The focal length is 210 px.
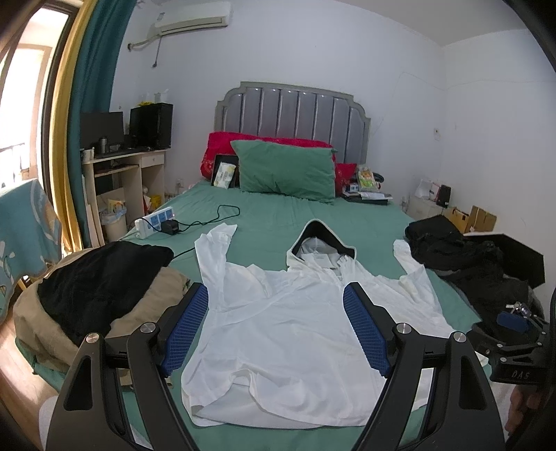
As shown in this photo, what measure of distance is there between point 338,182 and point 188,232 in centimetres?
108.1

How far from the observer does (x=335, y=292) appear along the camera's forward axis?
0.517m

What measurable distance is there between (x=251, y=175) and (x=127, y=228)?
1.168m

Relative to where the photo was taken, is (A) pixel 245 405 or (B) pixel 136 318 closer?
(A) pixel 245 405

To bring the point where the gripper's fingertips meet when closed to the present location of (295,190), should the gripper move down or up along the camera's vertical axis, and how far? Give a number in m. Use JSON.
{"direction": "up", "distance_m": 0.271}

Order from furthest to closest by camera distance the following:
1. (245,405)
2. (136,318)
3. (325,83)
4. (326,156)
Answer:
(325,83), (326,156), (136,318), (245,405)

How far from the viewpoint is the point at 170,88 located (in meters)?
1.630

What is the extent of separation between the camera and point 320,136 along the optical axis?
1.856 meters

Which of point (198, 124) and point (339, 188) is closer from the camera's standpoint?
point (339, 188)

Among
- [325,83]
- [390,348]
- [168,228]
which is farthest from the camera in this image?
[325,83]

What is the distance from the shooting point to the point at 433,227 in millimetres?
760

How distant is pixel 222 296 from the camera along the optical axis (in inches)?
18.38

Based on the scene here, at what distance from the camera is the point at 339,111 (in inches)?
68.61

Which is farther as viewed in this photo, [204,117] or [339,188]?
[204,117]

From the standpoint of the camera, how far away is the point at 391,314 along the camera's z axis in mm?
431

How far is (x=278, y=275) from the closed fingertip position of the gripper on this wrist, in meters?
0.448

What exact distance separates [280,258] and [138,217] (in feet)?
5.303

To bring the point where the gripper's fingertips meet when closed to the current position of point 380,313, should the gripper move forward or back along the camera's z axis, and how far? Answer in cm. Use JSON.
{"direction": "back", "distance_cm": 4.7}

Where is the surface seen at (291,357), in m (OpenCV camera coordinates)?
(0.030, 0.230, 0.333)

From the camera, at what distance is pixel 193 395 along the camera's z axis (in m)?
0.231

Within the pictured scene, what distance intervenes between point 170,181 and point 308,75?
68.06 inches

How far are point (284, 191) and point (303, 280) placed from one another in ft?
2.957

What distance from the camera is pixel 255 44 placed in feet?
4.907

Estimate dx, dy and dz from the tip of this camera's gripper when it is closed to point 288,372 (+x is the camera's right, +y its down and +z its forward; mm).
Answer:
(24, 207, 169)

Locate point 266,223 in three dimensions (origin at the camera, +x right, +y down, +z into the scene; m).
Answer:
(-0.033, -0.017, 0.921)

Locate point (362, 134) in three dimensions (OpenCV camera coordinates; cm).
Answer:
(85.8, -90.5, 182.5)

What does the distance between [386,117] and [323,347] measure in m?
2.264
